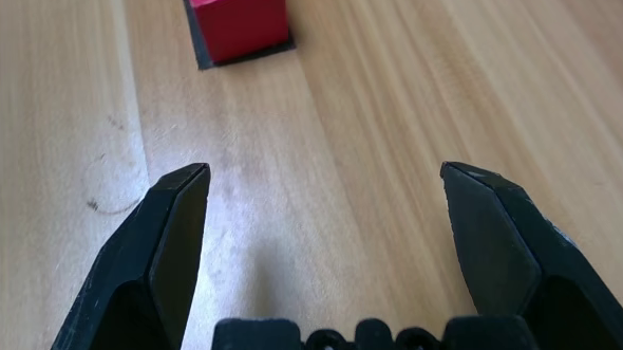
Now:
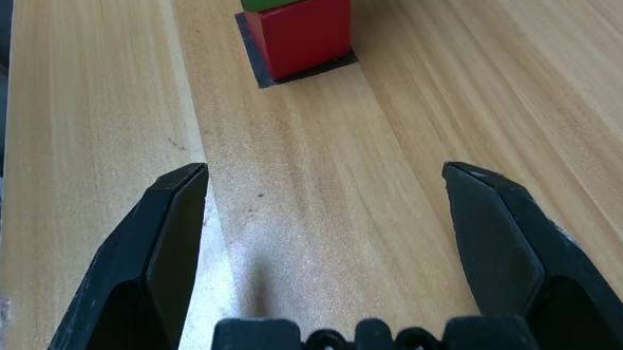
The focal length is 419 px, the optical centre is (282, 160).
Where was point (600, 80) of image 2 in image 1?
[517, 80]
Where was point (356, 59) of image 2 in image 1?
[294, 46]
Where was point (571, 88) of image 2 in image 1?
[490, 86]
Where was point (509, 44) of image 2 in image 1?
[441, 39]
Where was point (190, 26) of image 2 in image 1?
[136, 1]
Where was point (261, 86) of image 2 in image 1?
[201, 68]
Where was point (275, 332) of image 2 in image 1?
on the gripper
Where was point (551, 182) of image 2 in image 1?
hidden
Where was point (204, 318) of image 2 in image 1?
hidden
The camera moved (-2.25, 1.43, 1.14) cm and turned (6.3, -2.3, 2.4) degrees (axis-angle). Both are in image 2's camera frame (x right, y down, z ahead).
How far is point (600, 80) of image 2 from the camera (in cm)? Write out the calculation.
Match in image 1: (517, 80)
Lens distortion: small
Without the rotation = (517, 80) rotated by (-6.3, 2.3, -2.4) degrees = (533, 116)
Disparity in x = 533 - 600 = -67 px
Pixels from centre = 533 - 282 = 251 px
Depth = (focal length * move right - pixels from centre * move ahead) / disparity = (419 * (-2.25) - 251 * 1.14) / (-67) = (-942.75 - 286.14) / (-67) = -1228.89 / (-67) = 18.3 cm
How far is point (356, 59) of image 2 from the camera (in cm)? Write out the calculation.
Match in image 1: (294, 46)
Lens distortion: small
Without the rotation = (294, 46) rotated by (-6.3, 2.3, -2.4) degrees = (307, 93)
Disparity in x = 307 - 356 = -49 px
Pixels from centre = 307 - 282 = 25 px
Depth = (focal length * move right - pixels from centre * move ahead) / disparity = (419 * (-2.25) - 25 * 1.14) / (-49) = (-942.75 - 28.5) / (-49) = -971.25 / (-49) = 19.8 cm
